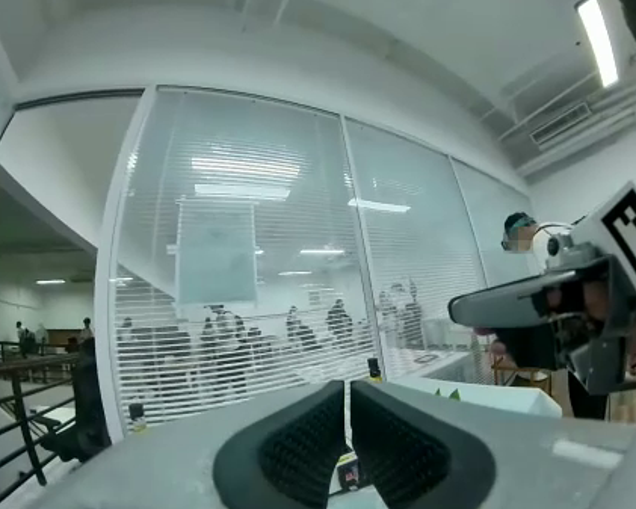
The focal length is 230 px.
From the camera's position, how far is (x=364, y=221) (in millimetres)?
1133

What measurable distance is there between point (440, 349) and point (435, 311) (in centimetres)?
21.8

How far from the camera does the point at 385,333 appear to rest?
3.260 ft

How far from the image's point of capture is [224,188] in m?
0.94

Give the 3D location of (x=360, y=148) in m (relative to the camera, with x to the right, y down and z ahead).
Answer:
(0.238, -0.630, 1.281)

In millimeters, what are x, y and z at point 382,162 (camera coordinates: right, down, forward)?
(387, -572, 1323)

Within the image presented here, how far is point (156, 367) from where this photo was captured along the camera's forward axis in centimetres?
67.5

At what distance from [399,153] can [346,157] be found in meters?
0.46

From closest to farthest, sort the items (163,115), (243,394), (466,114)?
(243,394) < (163,115) < (466,114)

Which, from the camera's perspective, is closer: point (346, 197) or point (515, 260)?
point (346, 197)

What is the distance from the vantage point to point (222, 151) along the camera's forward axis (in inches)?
38.54

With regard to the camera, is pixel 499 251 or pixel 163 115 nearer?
pixel 163 115

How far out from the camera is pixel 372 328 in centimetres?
99.6

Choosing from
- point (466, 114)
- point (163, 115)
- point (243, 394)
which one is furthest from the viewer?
point (466, 114)

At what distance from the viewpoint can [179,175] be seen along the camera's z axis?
2.901ft

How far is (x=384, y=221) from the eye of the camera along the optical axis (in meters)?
1.18

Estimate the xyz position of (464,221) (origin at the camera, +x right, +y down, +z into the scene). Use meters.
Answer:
(1.100, -0.269, 1.520)

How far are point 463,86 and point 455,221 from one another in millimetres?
1777

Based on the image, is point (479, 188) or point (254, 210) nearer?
point (254, 210)

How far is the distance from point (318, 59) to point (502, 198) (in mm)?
2205

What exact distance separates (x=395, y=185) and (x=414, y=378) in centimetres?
106.3

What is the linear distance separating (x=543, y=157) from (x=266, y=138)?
352.4 centimetres

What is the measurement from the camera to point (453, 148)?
1773 mm
